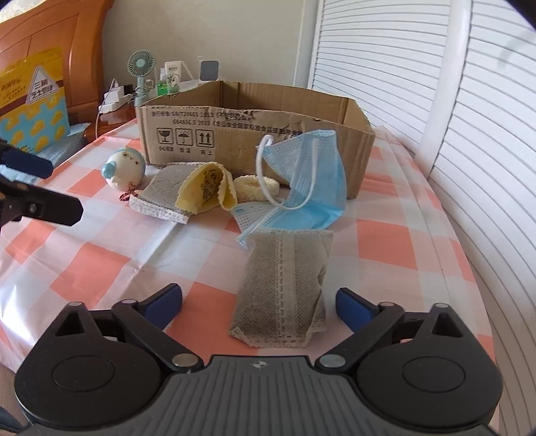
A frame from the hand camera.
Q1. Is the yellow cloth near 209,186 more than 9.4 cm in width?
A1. No

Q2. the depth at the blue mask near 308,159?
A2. 17.2 cm

